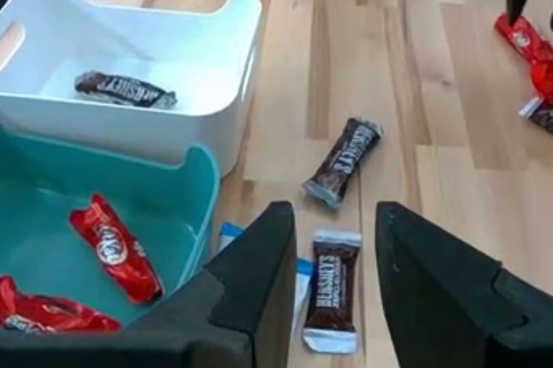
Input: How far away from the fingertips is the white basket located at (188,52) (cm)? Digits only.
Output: 36.9
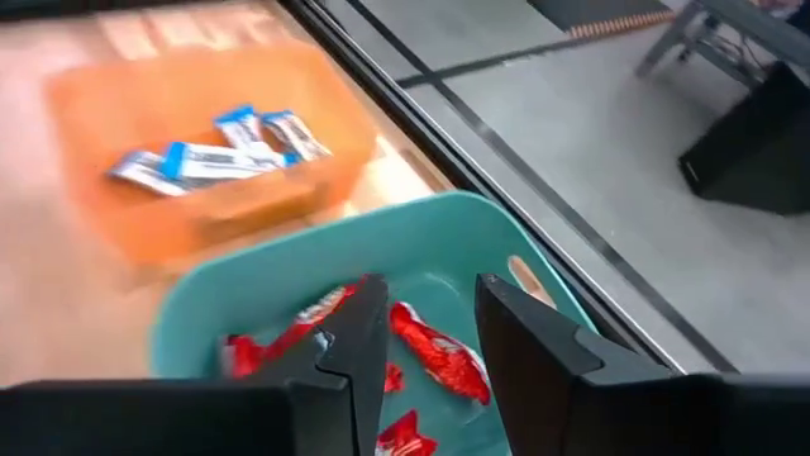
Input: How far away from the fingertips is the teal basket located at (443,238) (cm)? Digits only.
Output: 17.6
